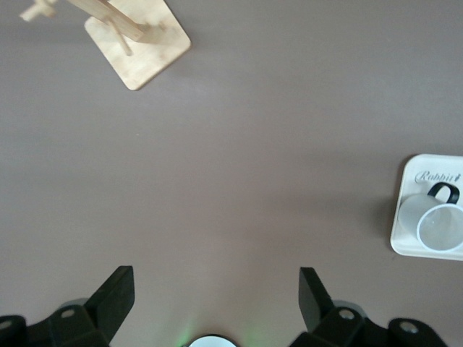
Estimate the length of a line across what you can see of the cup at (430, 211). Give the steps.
Physical size ≈ 12.1 cm
Edges: (430, 189), (430, 249)
Size in pixels = 249 − 189 = 60 px
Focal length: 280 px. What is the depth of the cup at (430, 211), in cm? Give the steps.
Distance = focal length × physical size / size in pixels = 280 × 12.1 / 60 = 56.5 cm
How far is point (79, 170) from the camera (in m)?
0.63
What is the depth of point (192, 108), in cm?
58.4
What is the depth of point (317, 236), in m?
0.62
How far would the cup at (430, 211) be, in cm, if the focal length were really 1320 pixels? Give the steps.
Distance = focal length × physical size / size in pixels = 1320 × 12.1 / 60 = 266.2 cm
